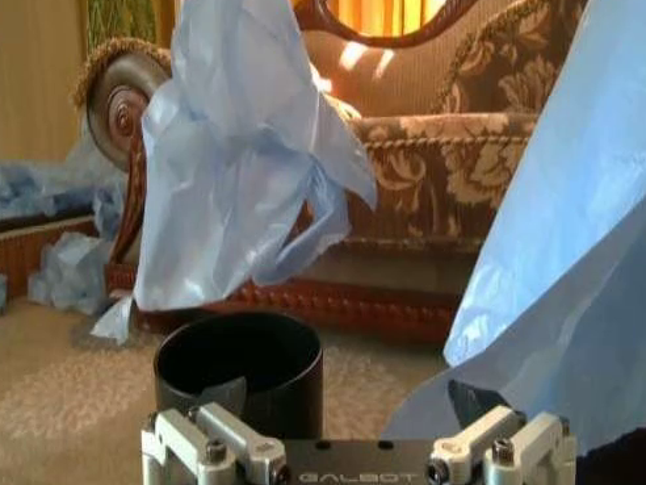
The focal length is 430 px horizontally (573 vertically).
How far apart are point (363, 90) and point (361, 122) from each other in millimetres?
818

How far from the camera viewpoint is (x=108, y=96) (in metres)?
1.152

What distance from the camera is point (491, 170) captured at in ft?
2.925

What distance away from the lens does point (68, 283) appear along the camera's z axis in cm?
135.4

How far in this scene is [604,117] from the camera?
259 mm

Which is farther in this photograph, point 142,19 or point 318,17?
point 142,19

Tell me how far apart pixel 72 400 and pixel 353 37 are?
1482 mm

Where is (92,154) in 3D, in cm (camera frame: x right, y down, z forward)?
(-103.4, -29.6, 190.7)

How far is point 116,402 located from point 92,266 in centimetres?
51.1

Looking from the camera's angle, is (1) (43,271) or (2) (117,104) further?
(1) (43,271)

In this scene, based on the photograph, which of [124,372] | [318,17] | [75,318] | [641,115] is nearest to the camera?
[641,115]

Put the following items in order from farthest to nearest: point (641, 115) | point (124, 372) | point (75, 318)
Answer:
point (75, 318), point (124, 372), point (641, 115)

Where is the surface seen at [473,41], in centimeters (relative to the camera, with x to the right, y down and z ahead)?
(51.7, -51.8, 147.4)

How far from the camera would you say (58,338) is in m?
1.244

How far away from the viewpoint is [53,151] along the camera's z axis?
8.520ft

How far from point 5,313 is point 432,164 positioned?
1.387 metres

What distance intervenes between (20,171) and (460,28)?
177.7 cm

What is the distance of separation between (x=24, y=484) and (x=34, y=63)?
91.57 inches

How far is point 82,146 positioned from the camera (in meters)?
1.904

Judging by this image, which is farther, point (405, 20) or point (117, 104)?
point (405, 20)

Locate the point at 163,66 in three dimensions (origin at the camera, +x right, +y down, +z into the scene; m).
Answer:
(-0.420, -0.347, 1.124)

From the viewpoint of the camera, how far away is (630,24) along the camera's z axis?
0.255 metres

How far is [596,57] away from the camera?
26.6 cm
